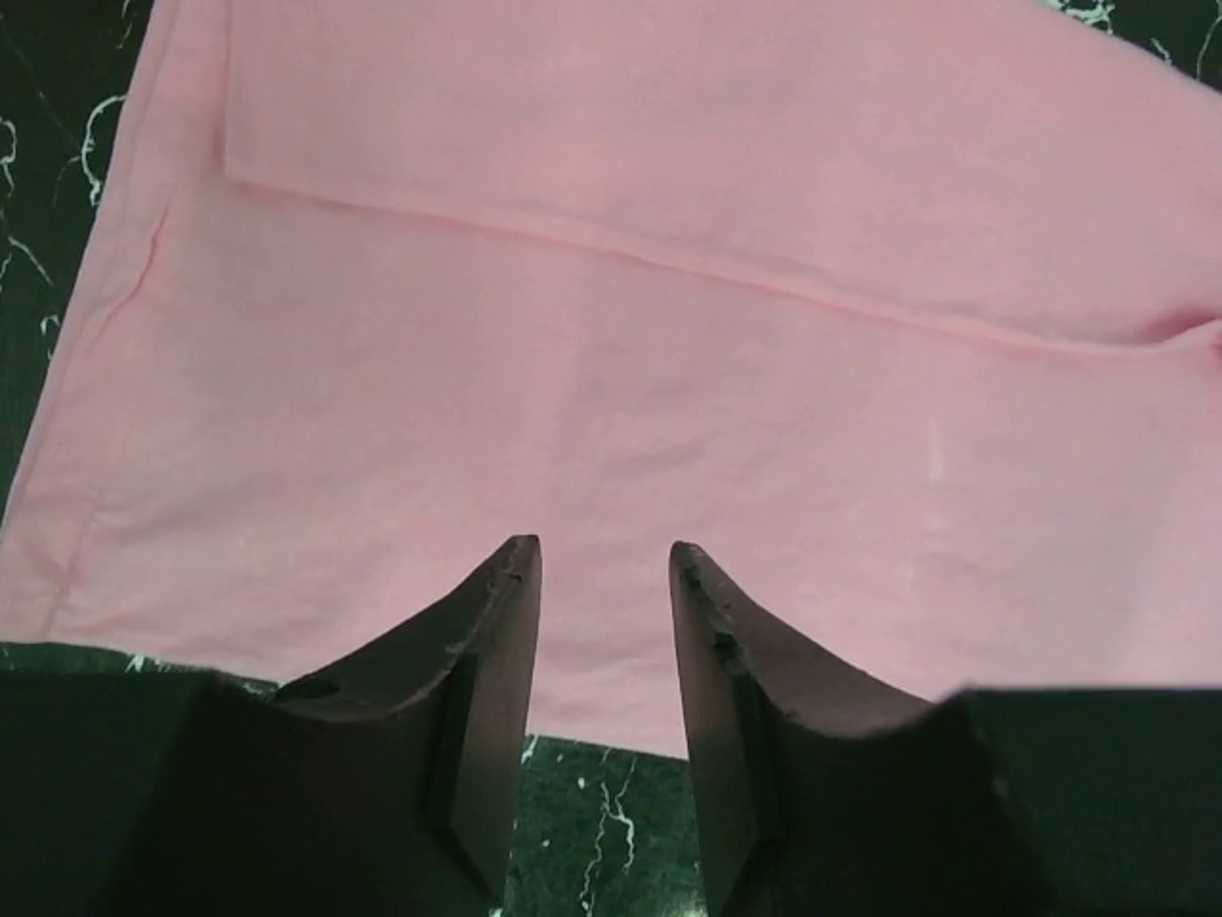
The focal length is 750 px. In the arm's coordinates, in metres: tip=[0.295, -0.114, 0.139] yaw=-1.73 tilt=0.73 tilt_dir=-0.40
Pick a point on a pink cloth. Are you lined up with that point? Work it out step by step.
Pink cloth: at (825, 291)
Where the gripper would land if lowered straight down: (532, 462)
Offset right in the image ~ 0.112 m
Offset up in the image ~ 0.065 m
Image right, in the arm's axes = (cos(yaw), sin(yaw)) = (cos(-1.73), sin(-1.73)) = (-0.159, -0.987)
Image up, in the arm's axes = (-sin(yaw), cos(yaw)) = (0.987, -0.159)
Move = offset right * image right + offset up * image up = 0.112 * (-0.159, -0.987) + 0.065 * (0.987, -0.159) = (0.046, -0.121) m
Target = tip + move = (0.295, -0.114) + (0.046, -0.121) = (0.341, -0.235) m
Distance to move = sqrt(0.046**2 + (-0.121)**2) = 0.129 m
Lined up (within 0.02 m)? 0.129 >= 0.02, so no
